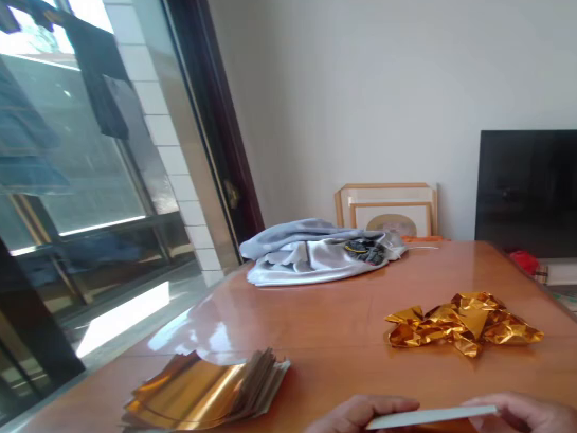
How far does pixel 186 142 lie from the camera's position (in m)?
1.54

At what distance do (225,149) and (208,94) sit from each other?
0.23m

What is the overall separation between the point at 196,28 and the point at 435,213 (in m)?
1.19

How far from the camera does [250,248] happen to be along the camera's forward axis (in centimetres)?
112.4

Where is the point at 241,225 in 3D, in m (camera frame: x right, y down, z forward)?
(-0.173, 0.054, 1.593)

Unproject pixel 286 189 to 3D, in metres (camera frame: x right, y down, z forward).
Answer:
(0.009, -0.168, 1.807)

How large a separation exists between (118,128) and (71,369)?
215.4 cm

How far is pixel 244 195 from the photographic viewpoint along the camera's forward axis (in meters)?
1.59

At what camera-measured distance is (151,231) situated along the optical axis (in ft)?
12.30

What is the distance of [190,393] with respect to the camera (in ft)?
1.43

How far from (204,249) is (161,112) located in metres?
0.73

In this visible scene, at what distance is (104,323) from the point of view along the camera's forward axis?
9.028ft

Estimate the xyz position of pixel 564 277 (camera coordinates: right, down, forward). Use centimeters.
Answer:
(111.3, 31.2, 109.9)

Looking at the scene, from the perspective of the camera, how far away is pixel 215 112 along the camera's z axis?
4.823ft

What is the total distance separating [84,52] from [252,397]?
9.021 feet

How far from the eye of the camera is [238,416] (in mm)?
389

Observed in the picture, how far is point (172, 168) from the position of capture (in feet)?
5.45
